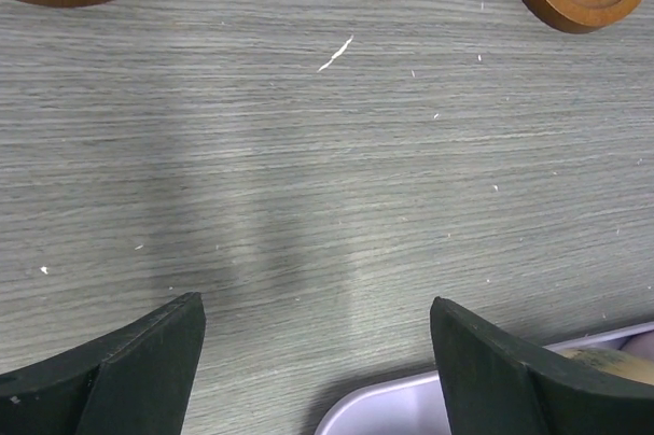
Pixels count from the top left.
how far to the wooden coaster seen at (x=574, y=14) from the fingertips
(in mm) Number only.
223
